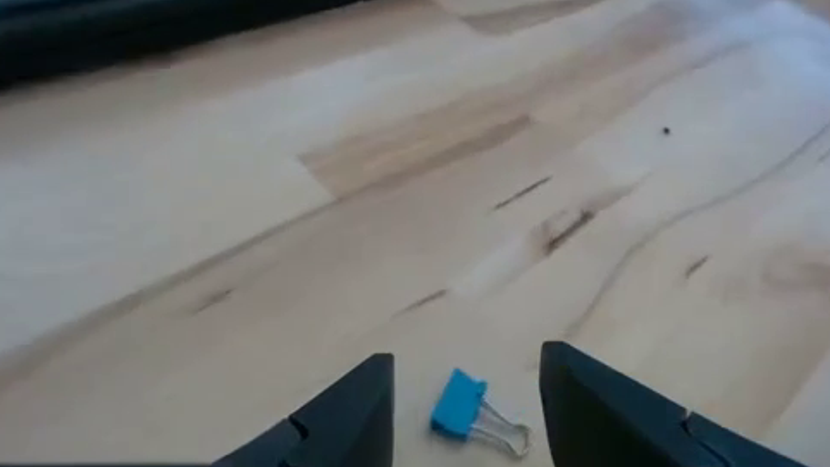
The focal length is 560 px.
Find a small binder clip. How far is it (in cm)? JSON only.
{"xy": [458, 407], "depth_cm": 13.6}
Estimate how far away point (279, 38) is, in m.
0.225
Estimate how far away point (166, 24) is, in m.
0.203
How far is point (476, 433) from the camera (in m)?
0.135
